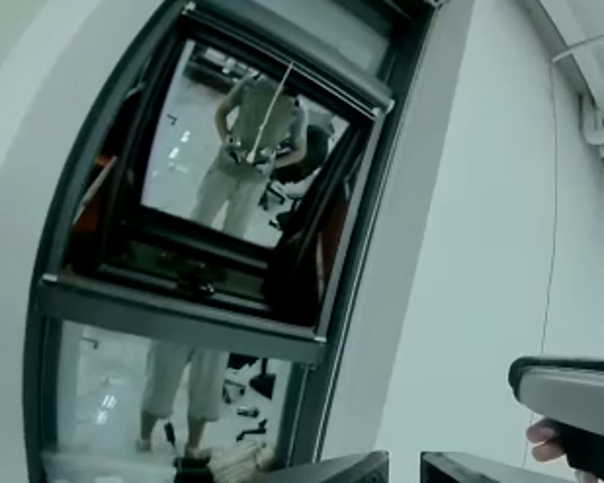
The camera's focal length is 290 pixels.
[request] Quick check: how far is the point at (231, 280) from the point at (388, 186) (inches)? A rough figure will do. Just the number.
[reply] 30
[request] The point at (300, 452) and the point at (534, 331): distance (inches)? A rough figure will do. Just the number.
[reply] 39
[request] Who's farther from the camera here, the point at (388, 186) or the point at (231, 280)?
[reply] point at (231, 280)
